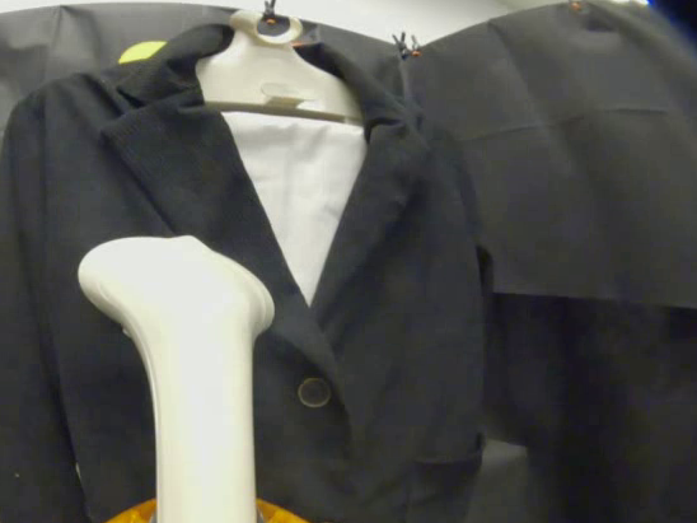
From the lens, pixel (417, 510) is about 0.29 m away.
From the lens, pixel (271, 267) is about 0.25 m away.
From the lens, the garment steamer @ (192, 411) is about 0.10 m away.
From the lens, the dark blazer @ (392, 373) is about 0.30 m away.
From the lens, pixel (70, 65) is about 0.57 m away.
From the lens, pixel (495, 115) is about 0.79 m away.
